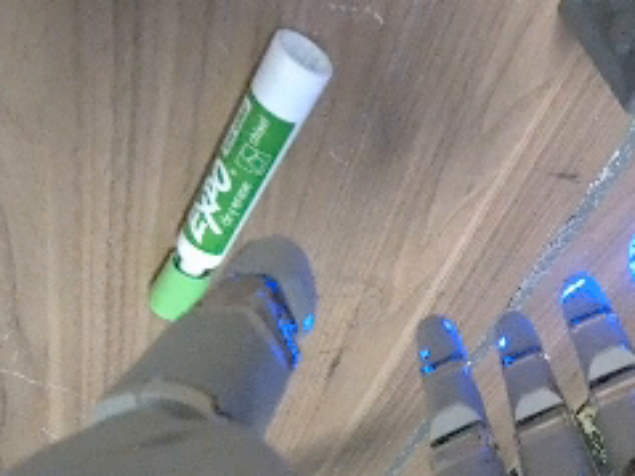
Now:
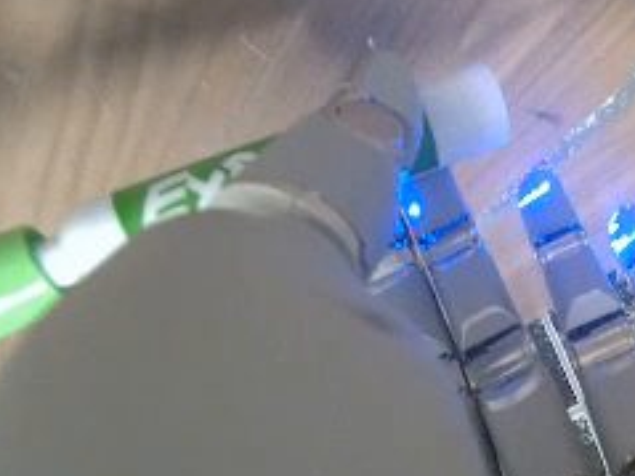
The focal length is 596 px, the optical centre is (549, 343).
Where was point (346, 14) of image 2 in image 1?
[396, 124]
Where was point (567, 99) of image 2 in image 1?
[579, 159]
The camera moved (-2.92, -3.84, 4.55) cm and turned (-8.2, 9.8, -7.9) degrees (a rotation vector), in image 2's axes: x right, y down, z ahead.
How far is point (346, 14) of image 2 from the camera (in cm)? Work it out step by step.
Same point in image 1: (396, 124)
Lens distortion: small, but non-square pixels can throw off triangulation
Depth ≈ 16.3 cm
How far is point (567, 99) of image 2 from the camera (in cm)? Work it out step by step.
Same point in image 1: (579, 159)
Lens distortion: small, but non-square pixels can throw off triangulation
Depth ≈ 25.3 cm
